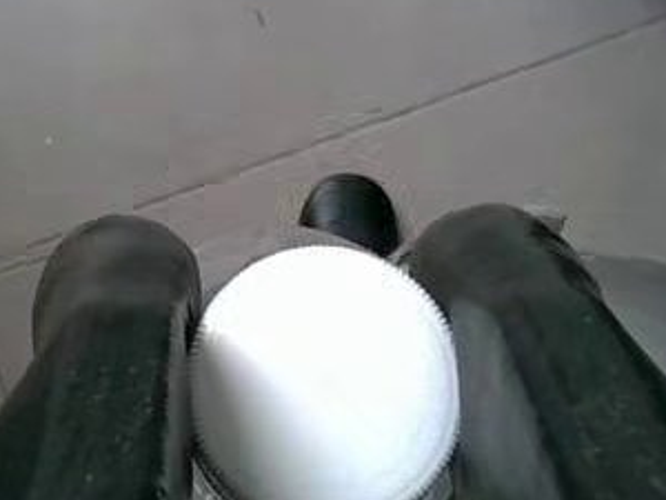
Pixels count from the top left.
Question: Assess if the spot at pixel (567, 267) is at a larger distance from the camera than the spot at pixel (138, 463).
Answer: yes

Question: Figure out whether the spot at pixel (398, 158) or the spot at pixel (160, 385) is nearer the camera.
Answer: The spot at pixel (160, 385) sits closer.

Question: How far is the spot at pixel (358, 378) from where the picture was taken (mm)?
Answer: Looks like 84 mm.

Question: Estimate the distance between the camera and the spot at pixel (505, 216). Report lengths in mm.
Answer: It's 95 mm away.

Question: please estimate depth for the spot at pixel (531, 45)
Report lengths in mm.
Answer: 641 mm, roughly.

Question: How far is the spot at pixel (505, 216) away from the spot at pixel (160, 385) (mm)?
Answer: Roughly 44 mm.

Question: Give an estimate of the distance between the spot at pixel (138, 463) and the spot at pixel (398, 158). Report lengths in mm.
Answer: Looks like 596 mm.

Question: Next, the distance between the spot at pixel (531, 45) and the spot at pixel (358, 378). Report lengths in mm.
Answer: 593 mm or so.

